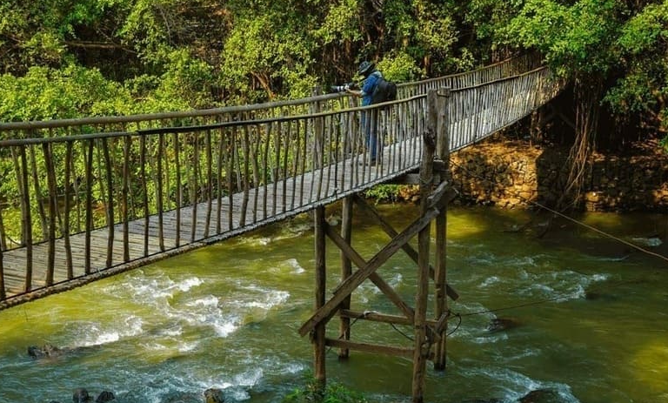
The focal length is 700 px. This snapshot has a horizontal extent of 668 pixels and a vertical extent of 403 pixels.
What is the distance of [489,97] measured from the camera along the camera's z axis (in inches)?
476

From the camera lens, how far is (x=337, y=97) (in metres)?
10.1

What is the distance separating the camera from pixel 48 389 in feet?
30.9

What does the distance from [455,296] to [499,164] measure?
8.43m

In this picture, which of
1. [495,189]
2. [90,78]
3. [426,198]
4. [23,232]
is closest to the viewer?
[23,232]

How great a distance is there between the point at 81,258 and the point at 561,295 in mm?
9513

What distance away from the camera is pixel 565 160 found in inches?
715

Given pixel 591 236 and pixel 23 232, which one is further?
pixel 591 236

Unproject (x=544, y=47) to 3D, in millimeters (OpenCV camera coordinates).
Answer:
(4547, -3325, 15166)

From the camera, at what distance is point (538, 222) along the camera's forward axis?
17218mm

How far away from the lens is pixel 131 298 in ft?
42.9

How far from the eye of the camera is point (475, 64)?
63.0 ft

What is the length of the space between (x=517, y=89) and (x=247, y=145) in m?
8.84

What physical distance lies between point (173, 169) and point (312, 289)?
447cm

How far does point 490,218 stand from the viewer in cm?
1781

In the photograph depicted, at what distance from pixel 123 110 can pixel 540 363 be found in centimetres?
1030

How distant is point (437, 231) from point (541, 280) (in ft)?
14.3

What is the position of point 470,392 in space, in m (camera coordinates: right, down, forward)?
(1.80, 2.52, 9.37)

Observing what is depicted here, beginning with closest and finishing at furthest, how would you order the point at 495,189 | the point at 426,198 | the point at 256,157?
the point at 256,157
the point at 426,198
the point at 495,189

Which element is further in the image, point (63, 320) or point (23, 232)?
point (63, 320)

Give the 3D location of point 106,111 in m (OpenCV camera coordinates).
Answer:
(-5.09, -2.00, 15.45)

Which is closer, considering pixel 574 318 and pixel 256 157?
pixel 256 157

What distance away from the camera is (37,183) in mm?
5440
